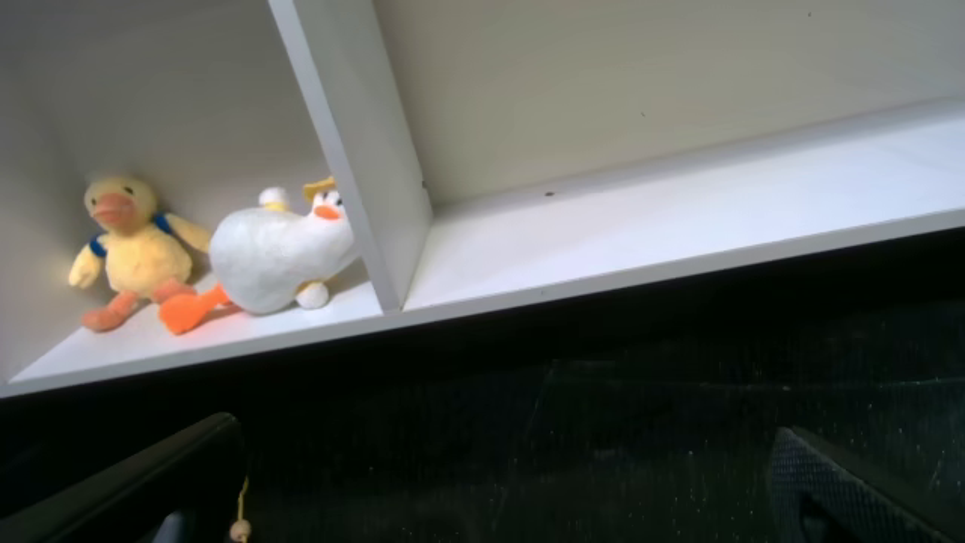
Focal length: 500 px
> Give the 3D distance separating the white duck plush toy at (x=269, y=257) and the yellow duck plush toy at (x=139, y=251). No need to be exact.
17 cm
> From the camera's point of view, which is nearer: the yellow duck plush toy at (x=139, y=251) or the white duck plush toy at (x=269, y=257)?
The white duck plush toy
